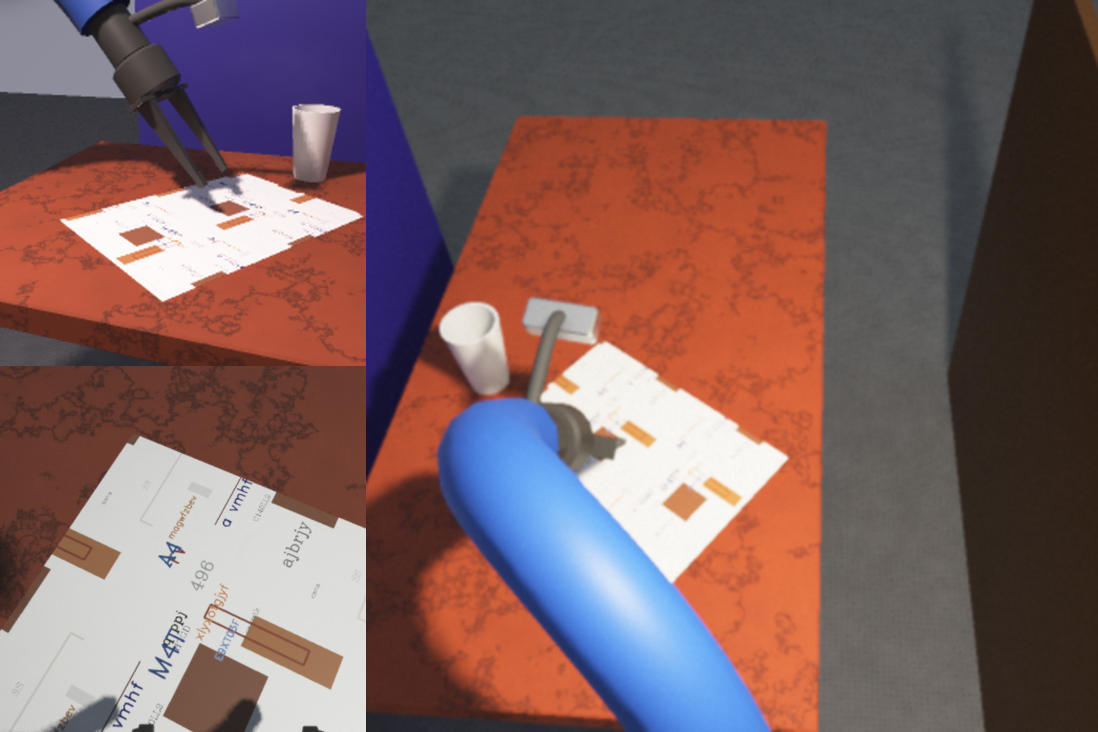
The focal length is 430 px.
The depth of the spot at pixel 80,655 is twenty-two centimetres.
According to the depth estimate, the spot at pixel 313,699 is twenty centimetres from the camera.
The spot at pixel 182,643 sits twenty-two centimetres from the camera.
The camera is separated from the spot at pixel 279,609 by twenty-two centimetres.
